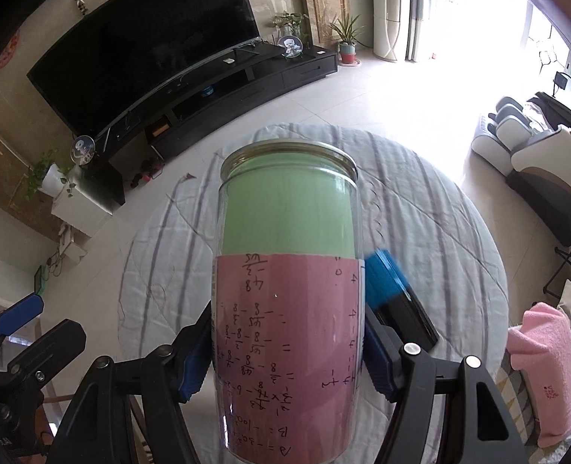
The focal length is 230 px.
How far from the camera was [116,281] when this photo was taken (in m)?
1.116

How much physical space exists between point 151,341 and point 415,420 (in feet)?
1.004

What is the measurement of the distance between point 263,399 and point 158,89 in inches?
68.95

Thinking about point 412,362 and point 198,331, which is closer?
point 412,362

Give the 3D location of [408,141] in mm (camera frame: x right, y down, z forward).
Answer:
(743, -564, 1187)

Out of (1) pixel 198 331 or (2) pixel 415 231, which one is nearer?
(1) pixel 198 331

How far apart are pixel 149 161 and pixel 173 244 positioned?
5.084 feet

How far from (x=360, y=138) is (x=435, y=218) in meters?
0.164

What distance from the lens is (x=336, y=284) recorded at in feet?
0.238

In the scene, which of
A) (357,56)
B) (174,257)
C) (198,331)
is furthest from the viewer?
(357,56)

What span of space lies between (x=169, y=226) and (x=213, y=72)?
4.592 ft

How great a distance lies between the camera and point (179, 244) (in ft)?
0.957

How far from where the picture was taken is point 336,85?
1521mm

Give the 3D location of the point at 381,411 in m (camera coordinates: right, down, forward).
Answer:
(0.101, 0.185, 0.171)

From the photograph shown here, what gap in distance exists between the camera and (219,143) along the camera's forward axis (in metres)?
1.402

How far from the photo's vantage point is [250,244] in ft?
0.249

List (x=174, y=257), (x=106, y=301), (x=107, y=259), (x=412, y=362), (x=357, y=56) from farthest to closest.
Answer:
(x=357, y=56) → (x=107, y=259) → (x=106, y=301) → (x=174, y=257) → (x=412, y=362)

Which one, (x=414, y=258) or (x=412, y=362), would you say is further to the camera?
(x=414, y=258)

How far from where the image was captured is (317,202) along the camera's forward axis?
0.079 metres

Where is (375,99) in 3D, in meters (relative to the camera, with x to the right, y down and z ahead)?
(0.651, -0.974, 1.392)

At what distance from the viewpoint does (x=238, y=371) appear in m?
0.066

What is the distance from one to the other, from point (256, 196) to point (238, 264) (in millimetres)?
25

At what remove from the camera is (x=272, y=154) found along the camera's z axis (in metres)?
0.085
